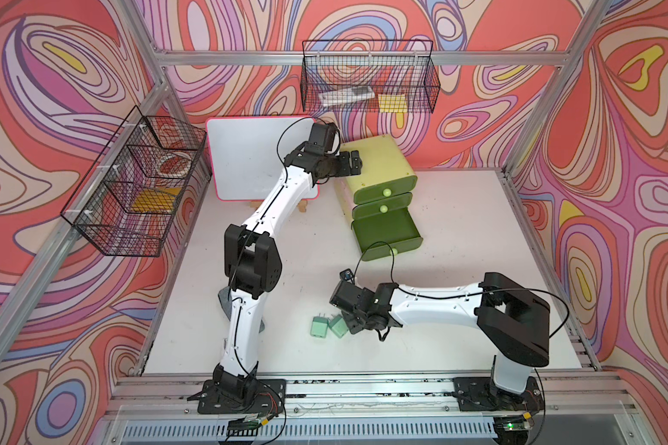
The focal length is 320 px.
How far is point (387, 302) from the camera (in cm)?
60.8
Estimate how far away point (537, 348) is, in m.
0.449
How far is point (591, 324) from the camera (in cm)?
85.5
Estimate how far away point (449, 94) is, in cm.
102.6
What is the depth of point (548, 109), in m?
1.025
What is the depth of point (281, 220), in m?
0.605
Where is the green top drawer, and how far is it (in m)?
(405, 184), 0.922 m
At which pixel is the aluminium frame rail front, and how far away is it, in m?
(160, 400), 0.760 m
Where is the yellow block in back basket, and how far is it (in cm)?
(391, 100), 92.2 cm
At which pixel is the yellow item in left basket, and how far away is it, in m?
(150, 200), 0.729 m
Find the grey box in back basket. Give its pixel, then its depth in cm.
(334, 96), 90.6 cm
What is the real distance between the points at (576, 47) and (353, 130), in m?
0.683
